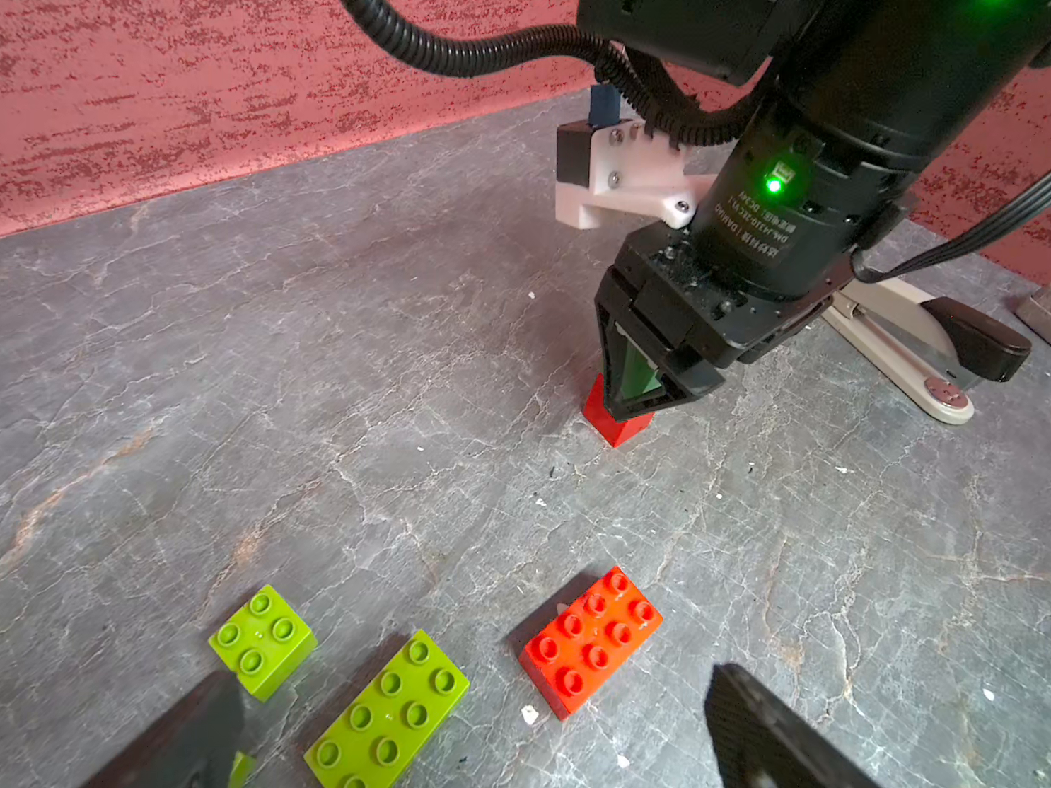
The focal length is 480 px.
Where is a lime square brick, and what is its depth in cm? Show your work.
Pixel: (264, 641)
Edges: (235, 613), (290, 672)
Apparent size = √((290 - 235)² + (672 - 613)²) = 81 px
Physical size ≈ 3.5 cm
Distance = focal length · physical size / apparent size = 480 · 3.5 / 81 = 20.7 cm
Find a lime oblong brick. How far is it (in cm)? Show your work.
Pixel: (368, 747)
Edges: (355, 699), (416, 755)
Apparent size = √((416 - 355)² + (755 - 699)²) = 83 px
Physical size ≈ 3.2 cm
Distance = focal length · physical size / apparent size = 480 · 3.2 / 83 = 18.5 cm
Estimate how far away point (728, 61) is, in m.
0.14
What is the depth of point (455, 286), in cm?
39.4
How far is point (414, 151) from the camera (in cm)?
52.2
